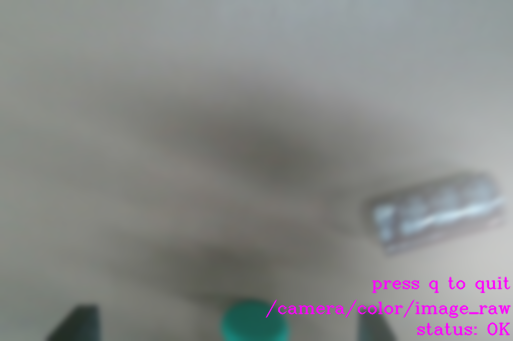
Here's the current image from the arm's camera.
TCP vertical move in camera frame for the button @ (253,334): Down
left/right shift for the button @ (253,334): Right: 0.7 centimeters
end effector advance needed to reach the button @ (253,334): 7.2 centimeters
